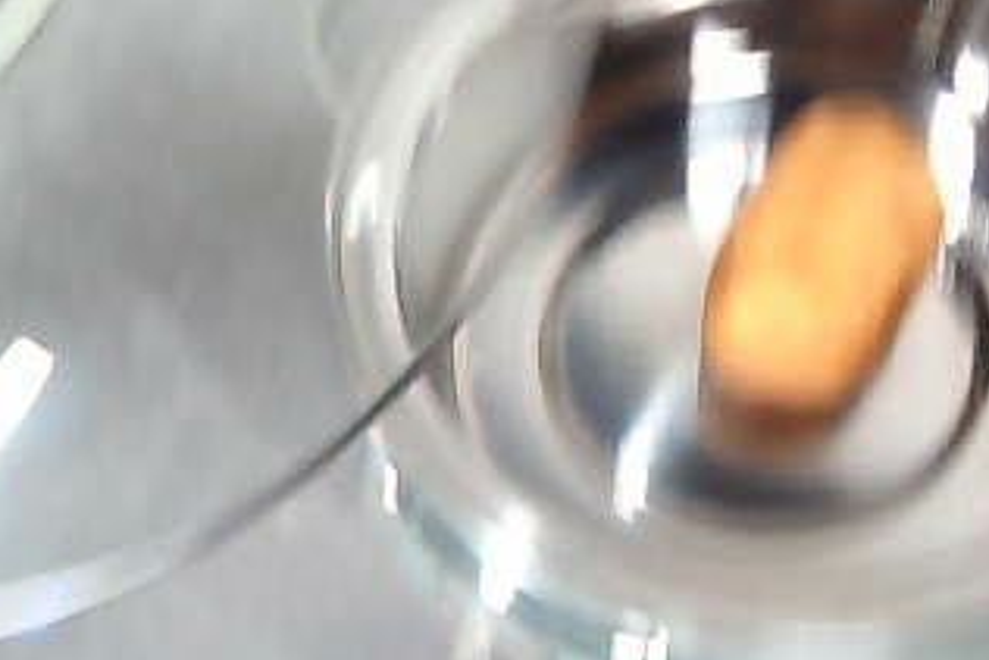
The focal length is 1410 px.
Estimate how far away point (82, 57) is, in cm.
57.8
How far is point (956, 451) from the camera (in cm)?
42.9
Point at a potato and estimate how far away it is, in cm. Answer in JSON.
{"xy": [827, 267], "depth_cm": 38.4}
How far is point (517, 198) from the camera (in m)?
0.45
